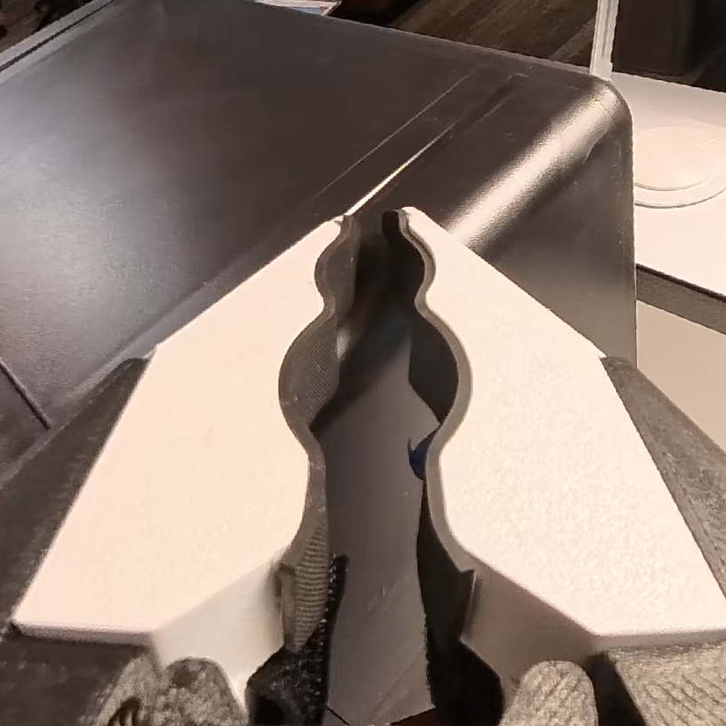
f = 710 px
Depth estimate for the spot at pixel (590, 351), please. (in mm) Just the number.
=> 99
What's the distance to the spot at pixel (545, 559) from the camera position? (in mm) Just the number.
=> 73
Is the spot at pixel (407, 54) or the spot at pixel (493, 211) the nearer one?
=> spot at pixel (493, 211)
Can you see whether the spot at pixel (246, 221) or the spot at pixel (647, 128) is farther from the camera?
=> spot at pixel (647, 128)
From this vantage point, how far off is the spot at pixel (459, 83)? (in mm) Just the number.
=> 186
